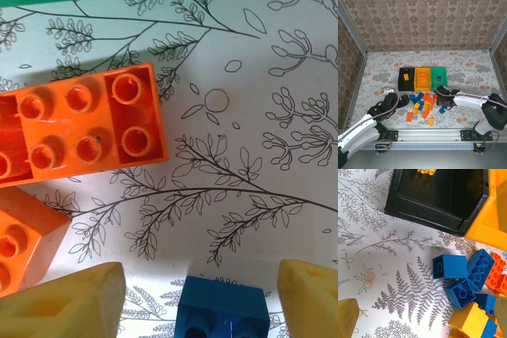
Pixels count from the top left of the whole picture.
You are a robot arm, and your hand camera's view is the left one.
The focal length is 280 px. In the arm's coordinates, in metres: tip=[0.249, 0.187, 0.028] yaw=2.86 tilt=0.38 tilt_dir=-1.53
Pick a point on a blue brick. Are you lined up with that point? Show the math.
Blue brick: at (223, 310)
Going straight down, the gripper lands at: (206, 254)
Gap right in the image ≈ 0.008 m
Gap up in the image ≈ -0.012 m
Image right, in the arm's axes = (cos(yaw), sin(yaw)) = (cos(2.86), sin(2.86)) = (-0.961, 0.278)
Image up, in the arm's axes = (-sin(yaw), cos(yaw)) = (-0.278, -0.961)
Move = gap right · image right + gap up · image up = 0.008 · (-0.961, 0.278) + (-0.012) · (-0.278, -0.961) = (-0.004, 0.014) m
Goal = tip + move = (0.249, 0.187) + (-0.004, 0.014) = (0.245, 0.201) m
Distance to move = √((-0.004)² + 0.014²) = 0.015 m
Lined up (within 0.02 m)? 0.015 < 0.02, so yes
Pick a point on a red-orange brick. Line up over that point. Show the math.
Red-orange brick: at (70, 130)
Going straight down, the gripper lands at: (206, 254)
Gap right in the image ≈ -0.042 m
Gap up in the image ≈ 0.049 m
Image right, in the arm's axes = (cos(yaw), sin(yaw)) = (cos(2.86), sin(2.86)) = (-0.961, 0.278)
Image up, in the arm's axes = (-sin(yaw), cos(yaw)) = (-0.278, -0.961)
Move = gap right · image right + gap up · image up = -0.042 · (-0.961, 0.278) + 0.049 · (-0.278, -0.961) = (0.027, -0.059) m
Goal = tip + move = (0.249, 0.187) + (0.027, -0.059) = (0.276, 0.128) m
Distance to move = √(0.027² + (-0.059)²) = 0.065 m
Lined up before moving (within 0.02 m)? 0.065 ≥ 0.02, so no
